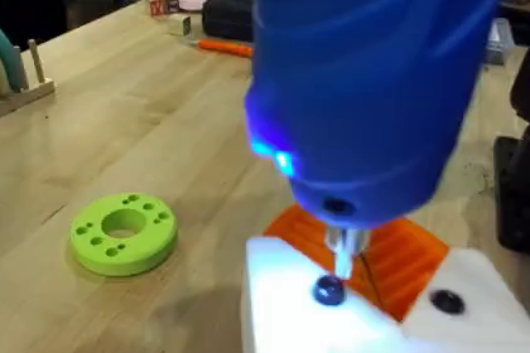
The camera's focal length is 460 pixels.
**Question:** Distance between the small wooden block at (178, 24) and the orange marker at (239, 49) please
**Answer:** about 5.9 inches

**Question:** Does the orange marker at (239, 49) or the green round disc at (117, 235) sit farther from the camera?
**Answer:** the orange marker

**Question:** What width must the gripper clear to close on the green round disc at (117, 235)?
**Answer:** about 3.4 inches

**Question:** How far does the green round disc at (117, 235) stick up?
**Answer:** about 0.8 inches

